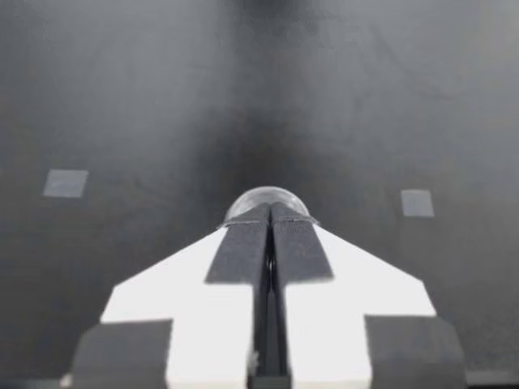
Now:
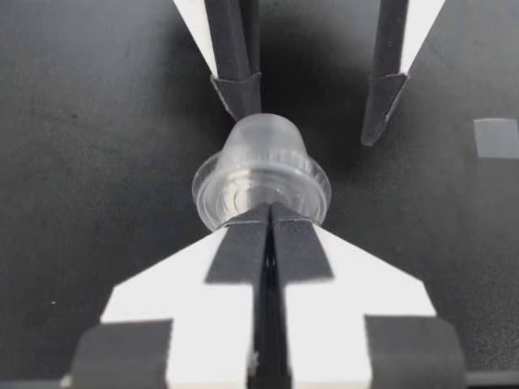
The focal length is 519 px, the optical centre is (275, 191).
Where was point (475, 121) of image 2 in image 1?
[402, 192]
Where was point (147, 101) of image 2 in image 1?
[187, 173]
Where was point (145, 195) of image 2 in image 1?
[185, 233]
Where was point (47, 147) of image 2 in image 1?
[121, 200]
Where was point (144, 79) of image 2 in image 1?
[185, 158]
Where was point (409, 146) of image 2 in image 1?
[359, 206]
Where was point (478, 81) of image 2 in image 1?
[406, 166]
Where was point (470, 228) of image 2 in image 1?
[397, 260]
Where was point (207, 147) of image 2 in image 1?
[226, 203]
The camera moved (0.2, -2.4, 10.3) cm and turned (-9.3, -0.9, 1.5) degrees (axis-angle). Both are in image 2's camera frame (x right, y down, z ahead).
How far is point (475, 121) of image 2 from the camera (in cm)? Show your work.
Same point in image 1: (402, 192)
Lens distortion: small
Corrected for the turn = (402, 192) rotated by (9.3, 0.9, -1.5) degrees = (411, 103)
Shift in x = 411 − 475 = -64 px
Pixels from centre = 411 − 275 = 136 px
Depth = (focal length × move right − pixels from centre × move ahead) / shift = (519 × 0.2 − 136 × 10.3) / (-64) = (103.8 − 1400.8) / (-64) = -1297 / (-64) = 20.3 cm
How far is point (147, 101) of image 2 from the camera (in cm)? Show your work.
Same point in image 1: (187, 173)
Lens distortion: small
Corrected for the turn = (187, 173) rotated by (9.3, 0.9, -1.5) degrees = (192, 90)
Shift in x = 192 − 147 = 45 px
Pixels from centre = 192 − 275 = -83 px
Depth = (focal length × move right − pixels from centre × move ahead) / shift = (519 × 0.2 − (-83) × 10.3) / 45 = (103.8 − (-854.9)) / 45 = 958.7 / 45 = 21.3 cm
